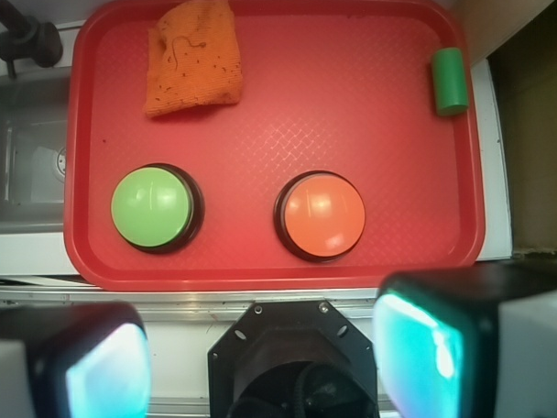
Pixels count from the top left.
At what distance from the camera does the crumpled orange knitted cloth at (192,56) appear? Its depth is about 270 millimetres.
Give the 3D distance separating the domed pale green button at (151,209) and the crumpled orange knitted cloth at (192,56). It's about 144 millimetres.
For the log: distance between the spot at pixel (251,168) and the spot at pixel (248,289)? roughly 116 millimetres
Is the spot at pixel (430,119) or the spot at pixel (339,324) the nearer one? The nearer one is the spot at pixel (339,324).
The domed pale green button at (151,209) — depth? It's roughly 258 millimetres from the lens.
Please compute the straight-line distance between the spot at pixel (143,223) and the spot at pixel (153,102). It's about 116 millimetres.
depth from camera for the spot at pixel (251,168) It's about 296 millimetres away.
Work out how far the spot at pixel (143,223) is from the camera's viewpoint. About 257 millimetres from the camera.
